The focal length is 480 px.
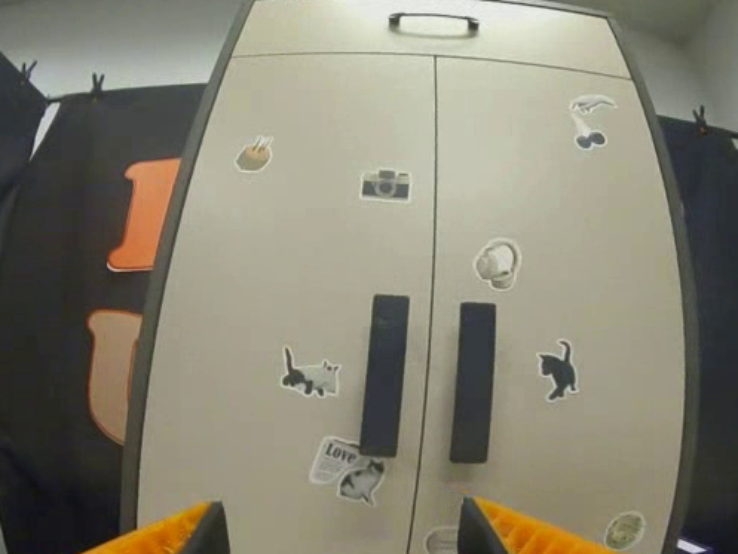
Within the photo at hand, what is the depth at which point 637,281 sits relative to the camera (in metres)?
0.417

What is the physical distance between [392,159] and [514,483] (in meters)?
0.378

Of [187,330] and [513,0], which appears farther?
[513,0]

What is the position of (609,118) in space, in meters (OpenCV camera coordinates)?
(0.287, -0.211, 0.482)

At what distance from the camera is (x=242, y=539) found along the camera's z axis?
368 mm

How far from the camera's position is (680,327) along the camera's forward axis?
1.294 ft

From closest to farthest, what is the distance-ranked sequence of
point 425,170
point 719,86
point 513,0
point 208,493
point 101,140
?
1. point 208,493
2. point 425,170
3. point 513,0
4. point 101,140
5. point 719,86

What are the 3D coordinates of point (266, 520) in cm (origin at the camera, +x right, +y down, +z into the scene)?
(-9.0, 25.3, 37.3)

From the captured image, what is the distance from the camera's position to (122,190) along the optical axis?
1.077 meters

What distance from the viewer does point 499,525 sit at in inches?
4.93

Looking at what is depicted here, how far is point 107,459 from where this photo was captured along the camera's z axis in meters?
0.938

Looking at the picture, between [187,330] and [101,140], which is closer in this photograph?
[187,330]

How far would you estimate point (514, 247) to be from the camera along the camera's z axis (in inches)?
17.35

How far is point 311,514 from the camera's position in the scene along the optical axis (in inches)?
14.75

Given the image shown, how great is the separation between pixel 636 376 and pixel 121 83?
59.76 inches

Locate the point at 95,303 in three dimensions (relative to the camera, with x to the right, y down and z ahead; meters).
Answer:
(-0.653, 0.074, 1.003)

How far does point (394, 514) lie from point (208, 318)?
0.271m

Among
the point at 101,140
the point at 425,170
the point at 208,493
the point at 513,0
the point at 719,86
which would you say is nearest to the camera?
the point at 208,493

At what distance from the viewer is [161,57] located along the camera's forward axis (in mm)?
1790

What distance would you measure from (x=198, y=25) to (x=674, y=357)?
2.279 meters

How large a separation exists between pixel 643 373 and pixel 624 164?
0.255 metres

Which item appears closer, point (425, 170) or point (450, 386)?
point (450, 386)

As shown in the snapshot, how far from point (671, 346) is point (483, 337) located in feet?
0.656
